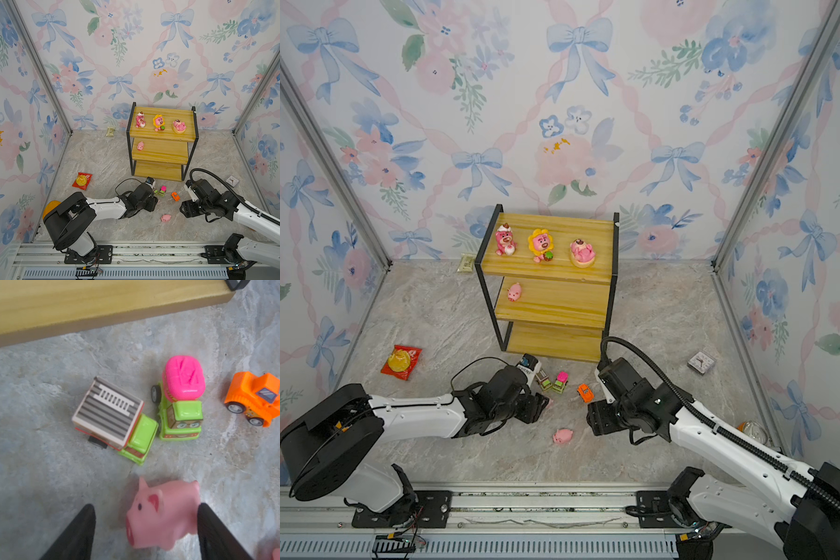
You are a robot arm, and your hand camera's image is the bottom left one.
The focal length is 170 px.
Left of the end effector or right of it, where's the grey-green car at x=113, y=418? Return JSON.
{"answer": "left"}
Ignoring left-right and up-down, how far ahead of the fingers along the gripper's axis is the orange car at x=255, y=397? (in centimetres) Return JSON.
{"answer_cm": 6.2}
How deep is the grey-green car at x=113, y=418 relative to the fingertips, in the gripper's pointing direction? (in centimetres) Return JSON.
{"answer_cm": 1.7}
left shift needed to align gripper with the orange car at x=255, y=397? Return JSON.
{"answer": false}
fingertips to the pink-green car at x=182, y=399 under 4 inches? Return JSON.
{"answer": true}
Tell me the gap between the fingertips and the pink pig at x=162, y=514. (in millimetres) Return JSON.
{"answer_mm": 10}
